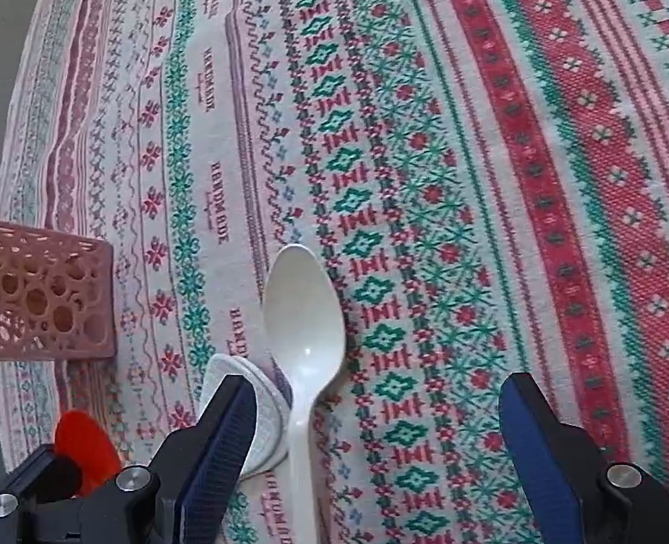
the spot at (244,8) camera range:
23 centimetres
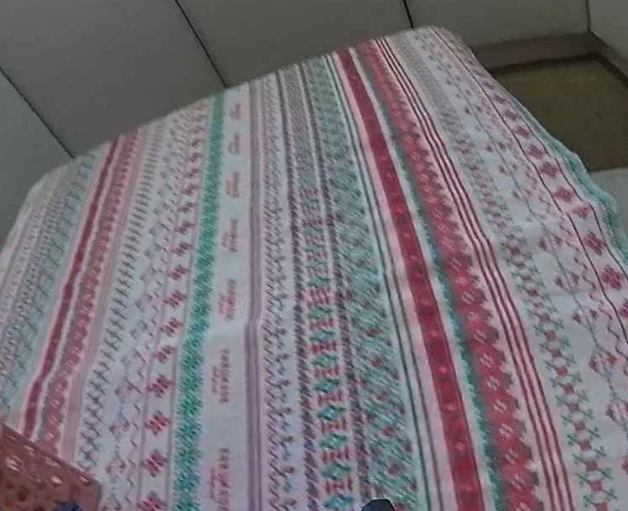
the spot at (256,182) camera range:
48 centimetres
